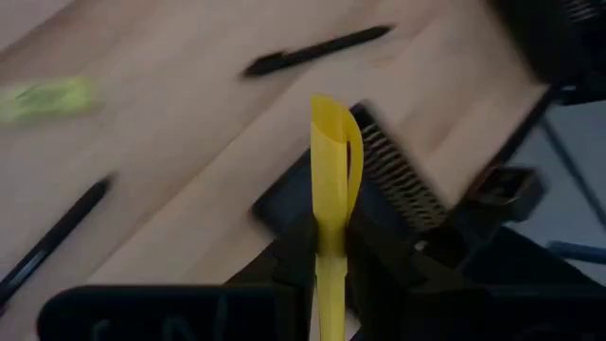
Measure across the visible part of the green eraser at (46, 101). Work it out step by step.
True size: about 2.3 cm
Edges: (44, 82), (48, 116)
Apparent size = sqrt((48 - 44)^2 + (116 - 82)^2) = 34 px
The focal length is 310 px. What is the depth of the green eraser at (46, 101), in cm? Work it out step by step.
Distance = focal length * true size / apparent size = 310 * 2.3 / 34 = 21.0 cm
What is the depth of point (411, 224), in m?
0.281
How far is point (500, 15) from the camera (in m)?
0.321
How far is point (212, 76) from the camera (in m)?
0.235
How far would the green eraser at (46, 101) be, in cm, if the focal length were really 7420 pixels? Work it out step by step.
Distance = focal length * true size / apparent size = 7420 * 2.3 / 34 = 501.9 cm
